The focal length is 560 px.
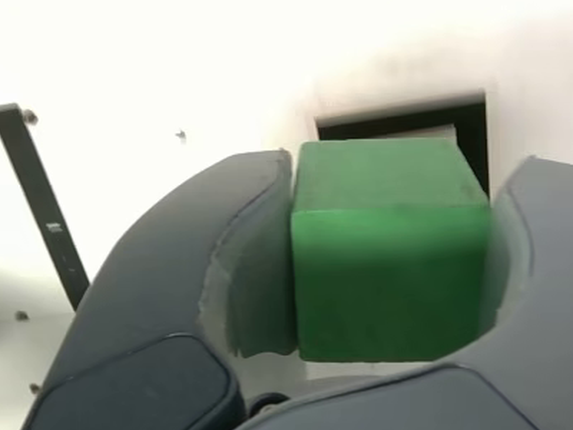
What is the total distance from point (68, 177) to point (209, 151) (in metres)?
0.092

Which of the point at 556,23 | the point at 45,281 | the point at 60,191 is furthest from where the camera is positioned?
the point at 45,281

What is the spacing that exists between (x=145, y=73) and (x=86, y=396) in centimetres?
27.7

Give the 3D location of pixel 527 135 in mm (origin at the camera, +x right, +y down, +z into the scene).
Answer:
(141, -46, 323)

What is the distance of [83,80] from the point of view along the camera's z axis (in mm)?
323

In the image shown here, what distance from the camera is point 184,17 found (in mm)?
305

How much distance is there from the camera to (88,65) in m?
0.319

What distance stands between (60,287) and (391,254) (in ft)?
1.095

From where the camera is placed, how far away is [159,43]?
1.022 ft

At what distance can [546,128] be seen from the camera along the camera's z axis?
0.321 metres

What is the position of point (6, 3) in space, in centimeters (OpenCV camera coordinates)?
(-15.5, -11.7, 30.6)

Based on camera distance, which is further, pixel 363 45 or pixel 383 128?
pixel 383 128

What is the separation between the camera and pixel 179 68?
317 mm

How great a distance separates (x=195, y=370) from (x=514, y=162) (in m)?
0.304

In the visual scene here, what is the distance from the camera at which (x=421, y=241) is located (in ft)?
0.338

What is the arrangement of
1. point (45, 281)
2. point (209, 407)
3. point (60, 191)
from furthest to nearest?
point (45, 281) > point (60, 191) > point (209, 407)

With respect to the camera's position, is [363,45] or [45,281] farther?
[45,281]

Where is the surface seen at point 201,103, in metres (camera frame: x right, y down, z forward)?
(-0.049, -0.065, 0.325)

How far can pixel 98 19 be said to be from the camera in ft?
1.008

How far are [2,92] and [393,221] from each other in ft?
0.990

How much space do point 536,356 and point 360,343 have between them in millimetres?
53

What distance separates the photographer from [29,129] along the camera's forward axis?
0.337 metres
